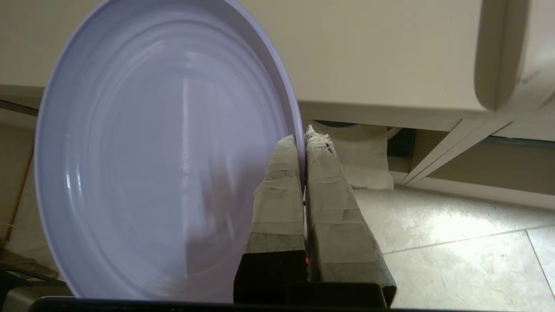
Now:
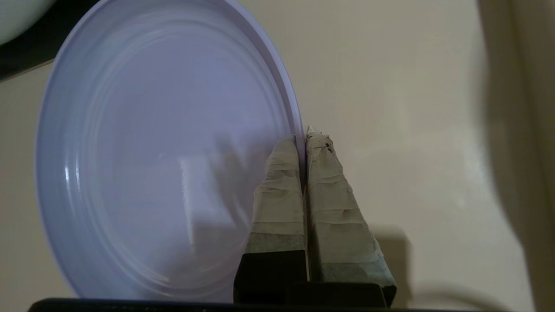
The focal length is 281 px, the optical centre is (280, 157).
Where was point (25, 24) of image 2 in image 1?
out of view
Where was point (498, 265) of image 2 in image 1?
out of view
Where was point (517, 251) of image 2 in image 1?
out of view
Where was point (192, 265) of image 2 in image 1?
out of view
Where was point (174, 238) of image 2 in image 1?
out of view
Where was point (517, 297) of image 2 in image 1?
out of view
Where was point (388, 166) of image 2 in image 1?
out of view
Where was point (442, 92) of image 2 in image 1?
out of view
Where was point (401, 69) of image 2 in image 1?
out of view
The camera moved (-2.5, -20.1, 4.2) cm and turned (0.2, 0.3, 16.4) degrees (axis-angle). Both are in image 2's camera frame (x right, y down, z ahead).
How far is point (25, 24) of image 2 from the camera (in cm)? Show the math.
Match in image 1: out of view, so can't triangulate
Depth ≈ 20.9 cm
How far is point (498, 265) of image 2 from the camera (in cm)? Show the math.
Match in image 1: out of view, so can't triangulate
Depth ≈ 11.1 cm
